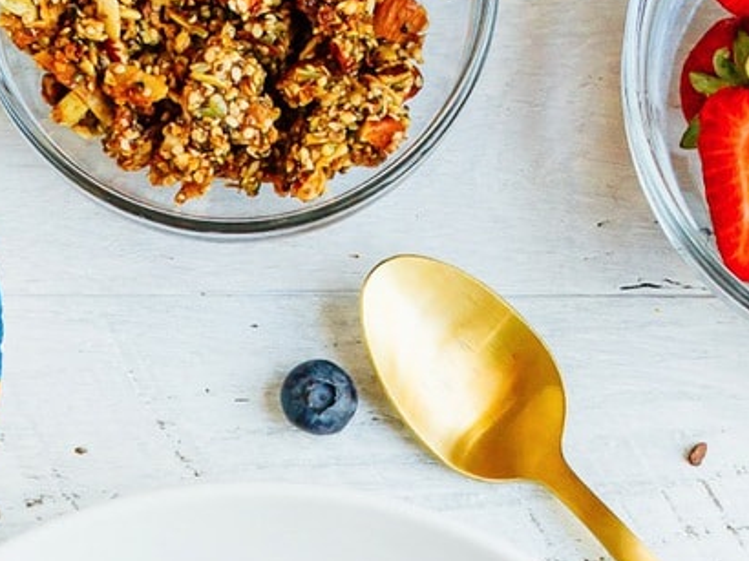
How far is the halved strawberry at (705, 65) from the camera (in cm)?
65.9
